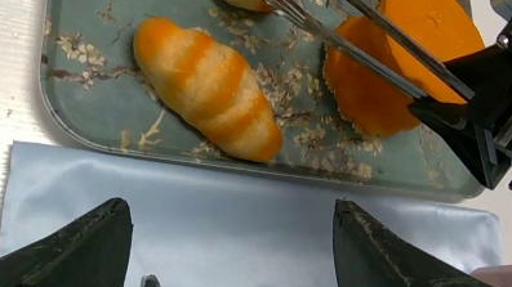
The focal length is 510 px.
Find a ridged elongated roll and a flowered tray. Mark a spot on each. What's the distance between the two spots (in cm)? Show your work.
Ridged elongated roll: pixel (206, 88), depth ≈ 33.7 cm
Flowered tray: pixel (58, 34), depth ≈ 32.5 cm
Offset in the image plane ≈ 10.0 cm
Depth offset = 33.7 - 32.5 = 1.2 cm
Distance = sqrt(offset in the image plane^2 + depth offset^2) = sqrt(10.0^2 + 1.2^2) = 10.1 cm
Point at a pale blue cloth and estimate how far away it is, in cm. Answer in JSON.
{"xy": [232, 214], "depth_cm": 36.4}
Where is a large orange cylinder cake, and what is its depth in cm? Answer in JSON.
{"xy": [400, 59], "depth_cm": 37.3}
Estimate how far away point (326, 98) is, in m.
0.439
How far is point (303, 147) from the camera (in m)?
0.415
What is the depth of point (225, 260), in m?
0.357
